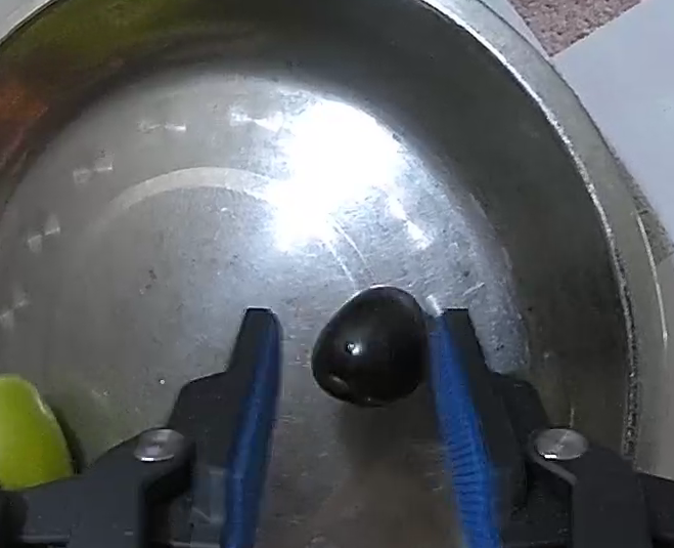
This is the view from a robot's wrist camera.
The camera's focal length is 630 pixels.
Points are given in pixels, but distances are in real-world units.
Checking: how far is the spot at (218, 491) from the spot at (367, 55)? Tell me briefly. roughly 11.4 centimeters
how far away is the spot at (539, 332) from the camera in this shot
Tell me briefly. Roughly 14.2 centimeters.
The spot at (218, 491) or the spot at (367, 55), which one's closer? Tell me briefly. The spot at (218, 491).
Depth of the spot at (257, 403) from the viewer? Tell me briefly. Roughly 9.6 centimeters.
Distance, the spot at (546, 187) to the spot at (595, 140)? Answer in a sentence. The distance is about 1.6 centimeters.
Please report the distance between the lens and the spot at (276, 94). Tell me briefly. 16.9 centimeters from the camera.
